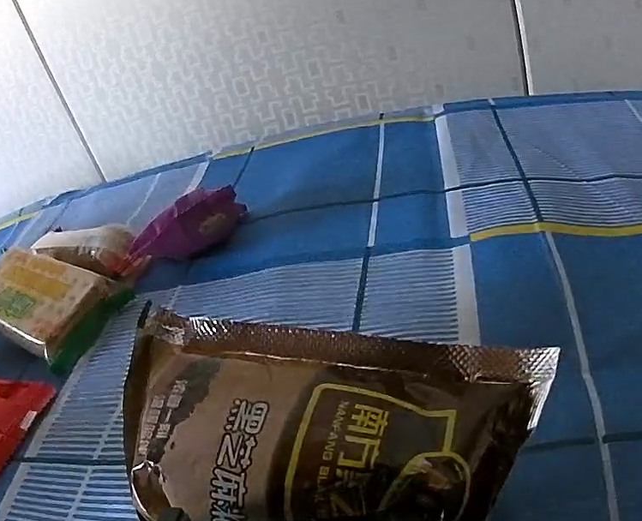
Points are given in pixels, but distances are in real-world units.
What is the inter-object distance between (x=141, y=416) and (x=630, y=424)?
0.138 metres

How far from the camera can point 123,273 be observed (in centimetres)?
26.3

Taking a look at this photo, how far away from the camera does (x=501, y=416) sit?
0.111 m

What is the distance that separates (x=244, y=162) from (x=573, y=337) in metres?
0.263

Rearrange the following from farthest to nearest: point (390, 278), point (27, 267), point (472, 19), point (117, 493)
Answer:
point (472, 19) → point (27, 267) → point (390, 278) → point (117, 493)

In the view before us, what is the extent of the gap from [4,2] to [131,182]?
0.736ft

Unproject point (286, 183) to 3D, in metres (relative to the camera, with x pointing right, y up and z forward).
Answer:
(-0.020, 0.046, 0.314)

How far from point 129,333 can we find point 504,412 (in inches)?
7.05

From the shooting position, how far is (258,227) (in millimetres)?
278

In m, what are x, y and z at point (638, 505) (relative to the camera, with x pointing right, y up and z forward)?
(0.082, -0.056, 0.104)

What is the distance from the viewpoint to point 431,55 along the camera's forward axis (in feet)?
1.267

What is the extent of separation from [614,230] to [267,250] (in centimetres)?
16.0

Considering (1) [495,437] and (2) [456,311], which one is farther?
(2) [456,311]

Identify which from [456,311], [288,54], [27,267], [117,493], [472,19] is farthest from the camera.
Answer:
[288,54]

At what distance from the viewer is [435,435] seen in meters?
0.110

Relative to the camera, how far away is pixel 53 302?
0.782 ft

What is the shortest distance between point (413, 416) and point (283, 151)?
27.6 cm

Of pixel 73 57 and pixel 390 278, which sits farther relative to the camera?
pixel 73 57

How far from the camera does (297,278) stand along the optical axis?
0.229 m

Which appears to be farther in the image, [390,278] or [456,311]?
[390,278]

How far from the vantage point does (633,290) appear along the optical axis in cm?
16.9

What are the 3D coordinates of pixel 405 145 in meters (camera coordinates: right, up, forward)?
(0.052, 0.072, 0.316)

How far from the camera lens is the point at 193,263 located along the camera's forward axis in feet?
0.875
